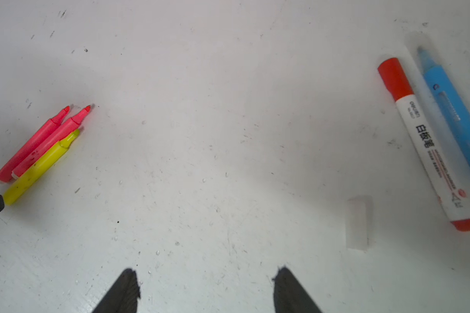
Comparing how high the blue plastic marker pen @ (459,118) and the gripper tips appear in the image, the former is higher.
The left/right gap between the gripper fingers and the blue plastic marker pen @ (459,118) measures 214 mm to the right.
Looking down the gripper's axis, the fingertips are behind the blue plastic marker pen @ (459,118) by 134 mm.
